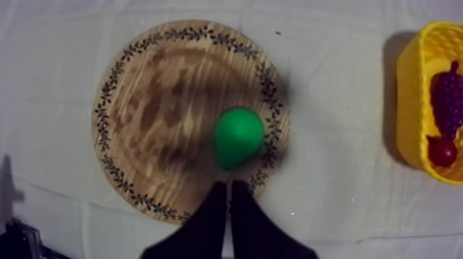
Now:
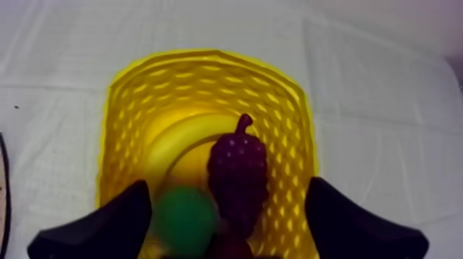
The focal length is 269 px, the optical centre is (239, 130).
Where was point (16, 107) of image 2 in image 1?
[277, 32]
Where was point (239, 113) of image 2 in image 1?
[450, 58]
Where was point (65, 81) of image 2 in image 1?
[323, 14]
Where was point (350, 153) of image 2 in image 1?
out of view
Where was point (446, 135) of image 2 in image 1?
out of view
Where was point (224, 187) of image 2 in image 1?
[448, 105]
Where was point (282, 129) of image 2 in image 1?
out of view
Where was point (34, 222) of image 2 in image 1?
[313, 130]
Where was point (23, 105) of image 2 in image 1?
[286, 31]
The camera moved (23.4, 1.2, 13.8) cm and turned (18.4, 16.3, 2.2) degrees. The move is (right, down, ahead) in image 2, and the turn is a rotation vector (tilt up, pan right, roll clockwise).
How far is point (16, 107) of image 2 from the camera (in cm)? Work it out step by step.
In image 1: (277, 32)
Lens distortion: too large to triangulate
Depth ~ 26.1 cm
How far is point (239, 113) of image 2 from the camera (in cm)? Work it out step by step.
In image 1: (450, 58)
Lens distortion: too large to triangulate
Depth ~ 29.5 cm
